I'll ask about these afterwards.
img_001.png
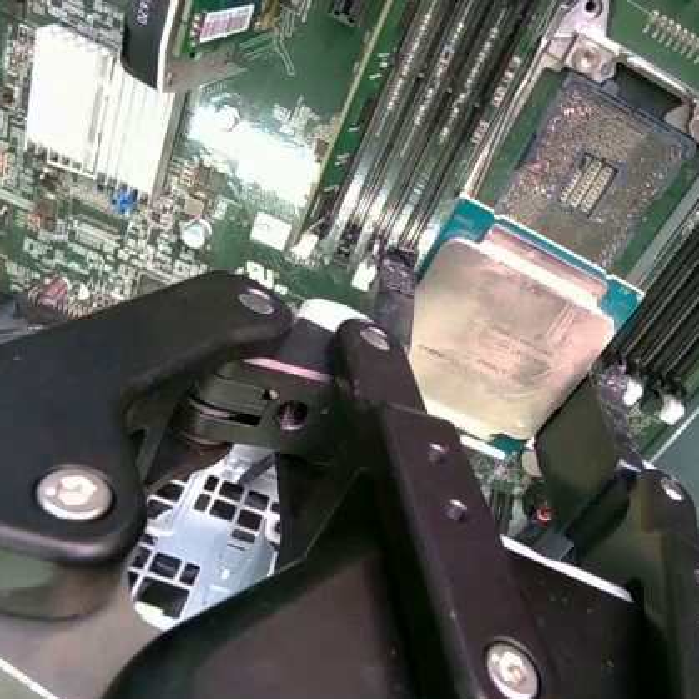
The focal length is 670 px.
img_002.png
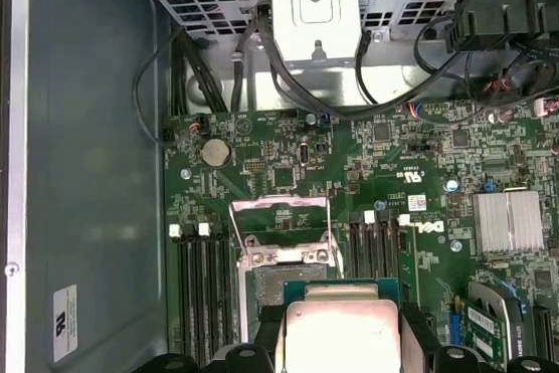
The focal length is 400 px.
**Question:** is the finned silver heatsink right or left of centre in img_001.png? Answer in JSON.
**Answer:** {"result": "left"}

